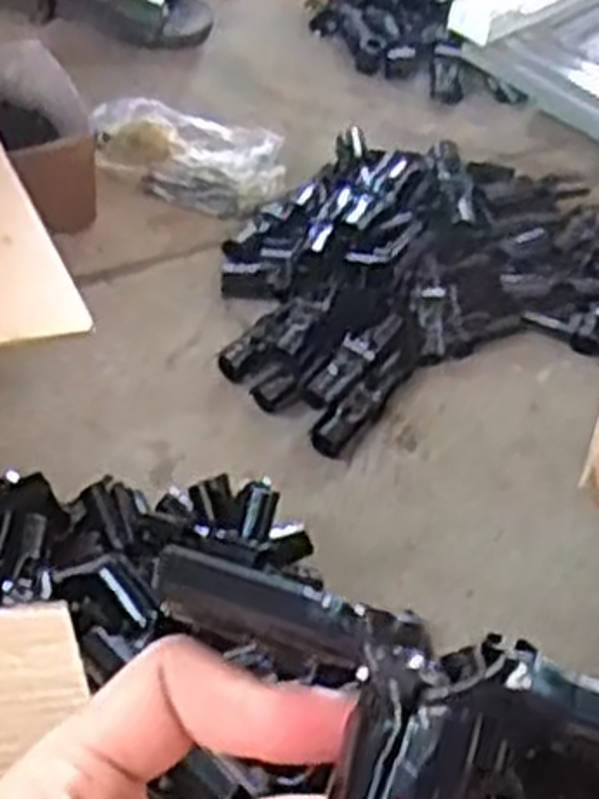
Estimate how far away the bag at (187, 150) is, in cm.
128.1
